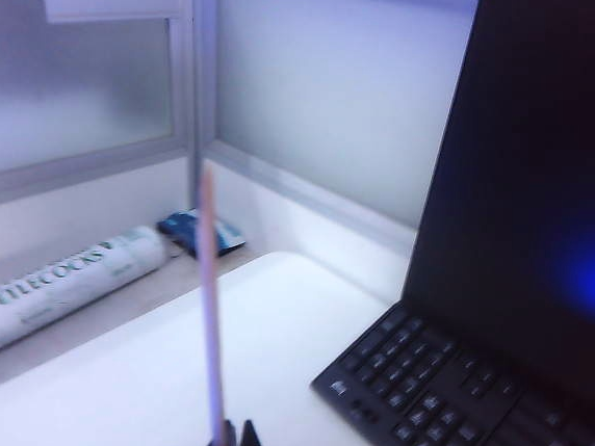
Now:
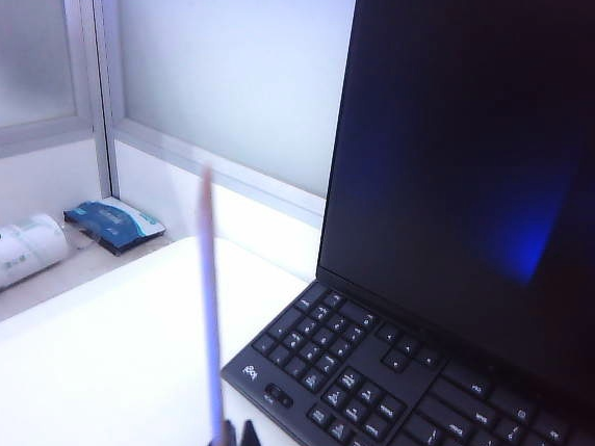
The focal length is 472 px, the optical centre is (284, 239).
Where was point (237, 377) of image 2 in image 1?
[326, 392]
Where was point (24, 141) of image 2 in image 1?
[129, 160]
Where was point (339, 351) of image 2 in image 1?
[421, 375]
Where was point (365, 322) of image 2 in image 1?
[445, 349]
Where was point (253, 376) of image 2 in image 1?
[340, 392]
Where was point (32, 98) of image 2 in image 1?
[138, 121]
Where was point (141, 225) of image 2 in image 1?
[225, 236]
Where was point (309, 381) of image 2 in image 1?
[393, 400]
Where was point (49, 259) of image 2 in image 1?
[148, 266]
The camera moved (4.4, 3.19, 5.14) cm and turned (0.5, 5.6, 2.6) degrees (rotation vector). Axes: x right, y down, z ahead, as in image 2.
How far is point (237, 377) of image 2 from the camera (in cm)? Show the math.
In image 1: (326, 392)
Lens distortion: small
With the camera's turn undone = (326, 392) rotated by (-0.5, -5.6, -2.6) degrees = (287, 395)
Disparity in x = 287 - 237 = 50 px
Pixels from centre = 287 - 284 = 3 px
Depth = (focal length * move right - pixels from centre * move ahead) / disparity = (472 * 4.4 - 3 * 5.14) / 50 = (2076.8 - 15.42) / 50 = 2061.38 / 50 = 41.2 cm
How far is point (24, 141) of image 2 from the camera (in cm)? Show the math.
In image 1: (129, 160)
Lens distortion: small
With the camera's turn undone = (129, 160) rotated by (-0.5, -5.6, -2.6) degrees = (73, 170)
Disparity in x = 73 - 24 = 49 px
Pixels from centre = 73 - 284 = -211 px
Depth = (focal length * move right - pixels from centre * move ahead) / disparity = (472 * 4.4 - (-211) * 5.14) / 49 = (2076.8 - (-1084.54)) / 49 = 3161.34 / 49 = 64.5 cm
